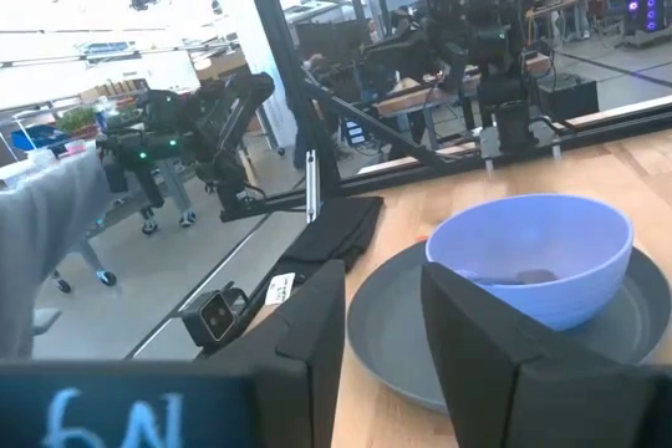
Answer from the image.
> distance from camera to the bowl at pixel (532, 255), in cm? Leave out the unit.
38.2
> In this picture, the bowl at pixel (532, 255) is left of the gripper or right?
right
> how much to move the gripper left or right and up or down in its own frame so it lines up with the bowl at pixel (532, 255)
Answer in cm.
16.4 to the right, then 10.8 down
